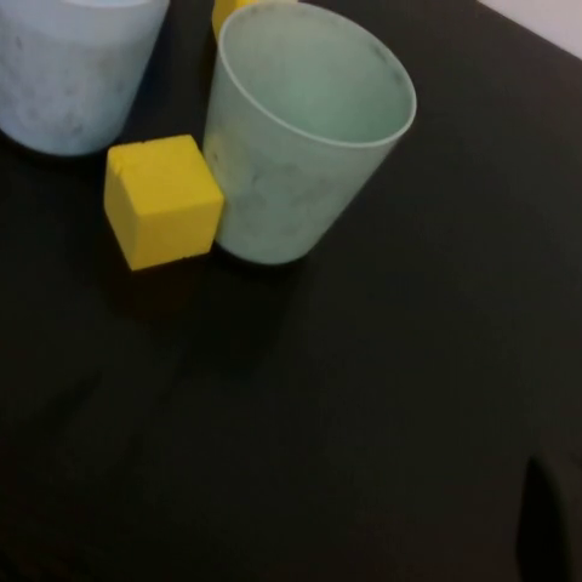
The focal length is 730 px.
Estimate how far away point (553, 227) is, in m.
0.427
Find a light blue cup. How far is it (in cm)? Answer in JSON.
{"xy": [64, 61], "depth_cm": 28.8}
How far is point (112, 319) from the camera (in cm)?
29.4
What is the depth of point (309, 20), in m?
0.305
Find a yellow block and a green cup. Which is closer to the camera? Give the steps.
Yellow block: pixel (161, 201), depth ≈ 29.1 cm
Green cup: pixel (301, 133), depth ≈ 26.0 cm
Compare the depths: 26.0 < 29.1
Closer: green cup
